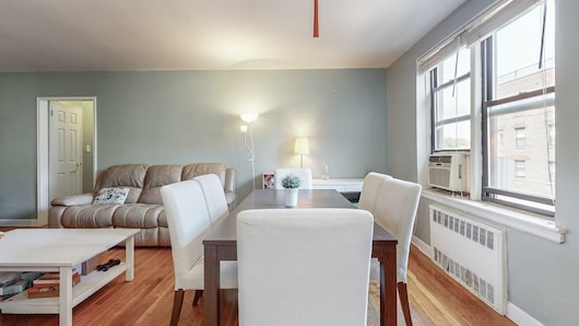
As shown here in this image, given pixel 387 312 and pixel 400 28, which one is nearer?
pixel 387 312

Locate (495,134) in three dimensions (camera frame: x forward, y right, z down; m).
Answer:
(2.18, 1.63, -0.24)

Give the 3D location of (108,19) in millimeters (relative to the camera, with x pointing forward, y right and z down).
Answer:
(2483, -1700, -1353)

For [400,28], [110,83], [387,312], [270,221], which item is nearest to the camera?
[270,221]

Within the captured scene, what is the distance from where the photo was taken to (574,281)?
145cm

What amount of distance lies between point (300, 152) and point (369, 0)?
7.00 feet

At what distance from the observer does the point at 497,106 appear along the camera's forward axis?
6.98ft

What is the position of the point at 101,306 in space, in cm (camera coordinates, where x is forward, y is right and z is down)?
(205, -139, 105)

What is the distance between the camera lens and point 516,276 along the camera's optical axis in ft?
5.92

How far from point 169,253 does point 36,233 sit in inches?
47.3

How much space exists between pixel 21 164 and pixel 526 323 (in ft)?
20.0

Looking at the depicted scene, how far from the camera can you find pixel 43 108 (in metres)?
4.13

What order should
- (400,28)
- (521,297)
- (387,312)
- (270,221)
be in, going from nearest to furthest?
(270,221)
(387,312)
(521,297)
(400,28)

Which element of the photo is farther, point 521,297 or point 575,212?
point 521,297

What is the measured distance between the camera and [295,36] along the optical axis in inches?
114

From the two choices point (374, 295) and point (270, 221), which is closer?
point (270, 221)

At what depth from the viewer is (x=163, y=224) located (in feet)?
10.6

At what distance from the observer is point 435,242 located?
268 cm

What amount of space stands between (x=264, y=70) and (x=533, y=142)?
10.7 feet

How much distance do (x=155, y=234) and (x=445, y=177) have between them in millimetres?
3190

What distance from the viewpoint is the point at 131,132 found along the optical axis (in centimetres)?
415

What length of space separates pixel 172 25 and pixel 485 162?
3.10m

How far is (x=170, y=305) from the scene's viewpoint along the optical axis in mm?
2077
